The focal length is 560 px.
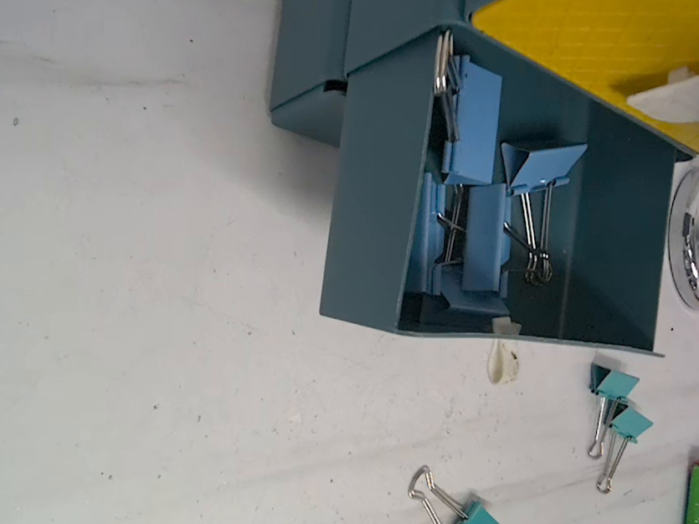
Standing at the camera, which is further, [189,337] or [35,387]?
[189,337]

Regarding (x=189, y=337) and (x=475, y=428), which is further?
(x=475, y=428)

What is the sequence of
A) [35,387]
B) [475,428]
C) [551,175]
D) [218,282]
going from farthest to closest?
[475,428] → [551,175] → [218,282] → [35,387]

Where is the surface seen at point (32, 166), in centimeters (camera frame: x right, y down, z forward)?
(-14.3, -4.0, 25.6)

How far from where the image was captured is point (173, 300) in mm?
293

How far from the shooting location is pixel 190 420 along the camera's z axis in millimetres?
297

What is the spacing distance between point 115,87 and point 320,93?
10.1 cm

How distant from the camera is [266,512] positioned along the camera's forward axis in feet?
1.06

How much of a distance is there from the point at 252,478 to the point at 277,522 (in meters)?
0.03

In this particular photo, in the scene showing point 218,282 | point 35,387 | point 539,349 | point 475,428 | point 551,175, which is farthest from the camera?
point 539,349

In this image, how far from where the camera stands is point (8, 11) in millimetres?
252

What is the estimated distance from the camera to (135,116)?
0.927ft

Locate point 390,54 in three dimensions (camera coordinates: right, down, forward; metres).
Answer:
(0.017, -0.078, 0.232)

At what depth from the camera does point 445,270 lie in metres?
0.29

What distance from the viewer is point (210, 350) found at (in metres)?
0.30

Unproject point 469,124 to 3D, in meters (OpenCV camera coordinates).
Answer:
(0.057, -0.060, 0.270)

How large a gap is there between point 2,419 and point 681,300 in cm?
62.7

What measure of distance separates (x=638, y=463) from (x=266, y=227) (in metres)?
0.46

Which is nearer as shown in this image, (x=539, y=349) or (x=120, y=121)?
(x=120, y=121)

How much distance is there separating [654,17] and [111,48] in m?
0.23

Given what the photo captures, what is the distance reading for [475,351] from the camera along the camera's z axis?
1.395 ft

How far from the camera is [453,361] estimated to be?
412 mm

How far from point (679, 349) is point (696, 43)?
506mm
